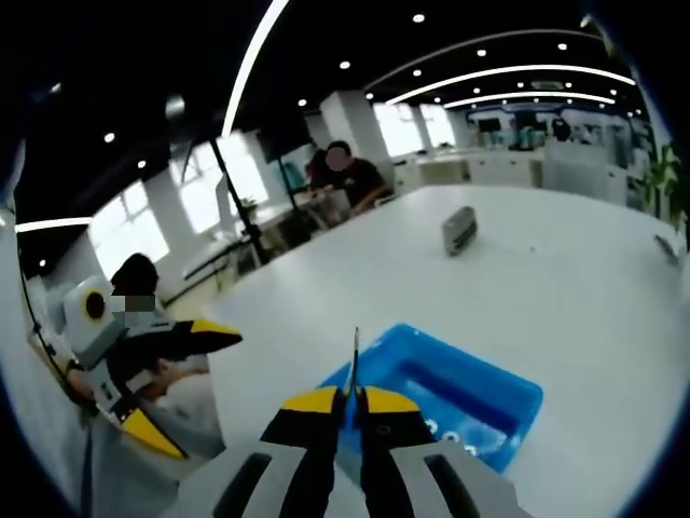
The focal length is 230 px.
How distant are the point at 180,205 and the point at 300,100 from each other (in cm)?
282.9

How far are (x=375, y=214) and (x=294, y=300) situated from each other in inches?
21.69

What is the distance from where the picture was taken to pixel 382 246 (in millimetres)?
575

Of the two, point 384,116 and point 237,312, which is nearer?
point 237,312

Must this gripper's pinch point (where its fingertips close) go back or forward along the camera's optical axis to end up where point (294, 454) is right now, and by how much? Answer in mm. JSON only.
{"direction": "back", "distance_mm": 78}

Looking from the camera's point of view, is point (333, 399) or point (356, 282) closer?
point (333, 399)

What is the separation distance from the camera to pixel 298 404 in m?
0.079

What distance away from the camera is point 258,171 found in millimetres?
3638

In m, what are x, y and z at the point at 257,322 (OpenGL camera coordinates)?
(-0.188, -0.093, -0.441)

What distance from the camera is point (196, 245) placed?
3.335 meters

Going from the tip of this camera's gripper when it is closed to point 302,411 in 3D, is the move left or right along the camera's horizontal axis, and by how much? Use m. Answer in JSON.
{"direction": "left", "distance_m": 0.021}

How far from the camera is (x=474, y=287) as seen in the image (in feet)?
1.064

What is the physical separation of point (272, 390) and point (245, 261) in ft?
7.148

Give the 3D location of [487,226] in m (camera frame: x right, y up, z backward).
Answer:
(0.355, 0.129, -0.495)

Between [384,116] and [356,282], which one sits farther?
[384,116]

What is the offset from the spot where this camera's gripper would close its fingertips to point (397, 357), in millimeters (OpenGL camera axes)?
(51, -29, -116)

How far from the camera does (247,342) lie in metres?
0.386

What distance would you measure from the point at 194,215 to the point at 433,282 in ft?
13.421

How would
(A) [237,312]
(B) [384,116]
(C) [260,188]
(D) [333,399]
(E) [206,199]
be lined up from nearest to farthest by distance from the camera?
(D) [333,399] → (A) [237,312] → (E) [206,199] → (C) [260,188] → (B) [384,116]

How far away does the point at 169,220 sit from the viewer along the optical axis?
296.7 centimetres

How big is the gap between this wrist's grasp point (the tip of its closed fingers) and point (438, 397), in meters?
0.125

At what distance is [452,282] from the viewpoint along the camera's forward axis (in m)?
0.358

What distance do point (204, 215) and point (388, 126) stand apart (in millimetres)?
4219

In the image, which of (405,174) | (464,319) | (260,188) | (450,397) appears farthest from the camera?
(260,188)

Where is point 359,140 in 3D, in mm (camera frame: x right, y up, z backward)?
(190, 2283, -3356)

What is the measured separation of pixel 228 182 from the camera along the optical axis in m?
0.739

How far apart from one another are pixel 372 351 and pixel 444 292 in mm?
183
